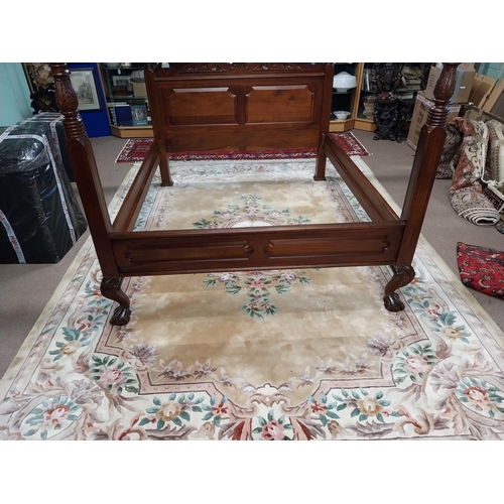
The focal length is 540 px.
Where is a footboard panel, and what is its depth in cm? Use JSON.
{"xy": [257, 249], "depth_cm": 271.0}
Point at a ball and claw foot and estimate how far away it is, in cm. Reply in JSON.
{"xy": [119, 297], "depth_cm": 280.1}
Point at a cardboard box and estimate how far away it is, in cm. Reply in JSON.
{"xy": [422, 117], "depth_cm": 489.9}
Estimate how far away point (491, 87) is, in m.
4.528
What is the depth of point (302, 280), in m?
3.140
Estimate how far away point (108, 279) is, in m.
2.749
